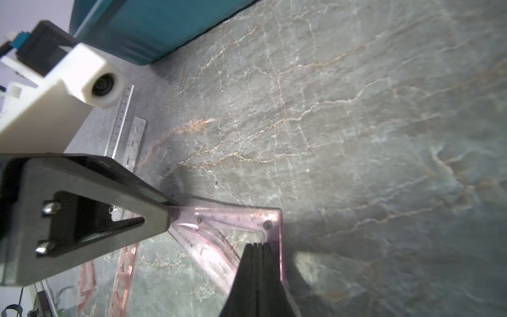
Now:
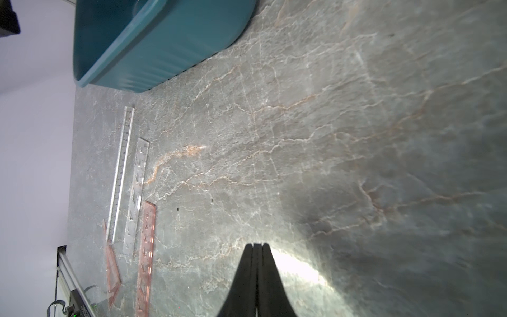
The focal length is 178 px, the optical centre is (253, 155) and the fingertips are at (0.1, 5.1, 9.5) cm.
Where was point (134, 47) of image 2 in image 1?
out of view
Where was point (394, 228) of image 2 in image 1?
[495, 213]
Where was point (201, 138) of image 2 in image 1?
[209, 110]
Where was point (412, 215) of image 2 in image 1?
out of view
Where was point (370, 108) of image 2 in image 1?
[450, 51]
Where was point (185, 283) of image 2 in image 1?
[173, 287]
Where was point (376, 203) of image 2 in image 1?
[462, 177]
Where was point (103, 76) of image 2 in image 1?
[103, 30]
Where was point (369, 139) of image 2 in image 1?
[449, 92]
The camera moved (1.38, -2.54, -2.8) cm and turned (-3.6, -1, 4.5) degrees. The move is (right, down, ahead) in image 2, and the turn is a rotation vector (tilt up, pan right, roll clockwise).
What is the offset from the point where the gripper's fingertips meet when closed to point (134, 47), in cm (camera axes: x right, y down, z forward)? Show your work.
Same point in image 1: out of view, so can't triangulate
Depth by eye: about 13.6 cm
Right of the camera: about -9.1 cm
Down from the camera: about -7.7 cm
From the fingertips = (right, down, depth) - fingertips = (-9.1, -7.7, 13.6) - (0.1, 5.1, 9.5) = (-9.2, -12.8, 4.1) cm
Between the fingers? no
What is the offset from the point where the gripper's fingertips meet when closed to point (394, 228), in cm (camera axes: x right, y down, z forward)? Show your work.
Same point in image 1: (495, 213)
Lens distortion: small
With the camera's turn undone = (495, 213) rotated by (3.6, 1, -4.5) degrees = (504, 183)
Disparity in x = 504 - 394 = 110 px
Pixels from centre = 504 - 253 = 251 px
Depth = (focal length * move right - pixels from centre * move ahead) / disparity = (178 * 1.38 - 251 * (-2.8)) / 110 = (245.64 - (-702.8)) / 110 = 948.44 / 110 = 8.6 cm
Right of the camera: about 6.9 cm
Down from the camera: about 3.4 cm
From the fingertips = (right, down, depth) - fingertips = (6.9, 3.4, 8.6) - (0.1, 5.1, 9.5) = (6.8, -1.7, -0.9) cm
Between the fingers? no
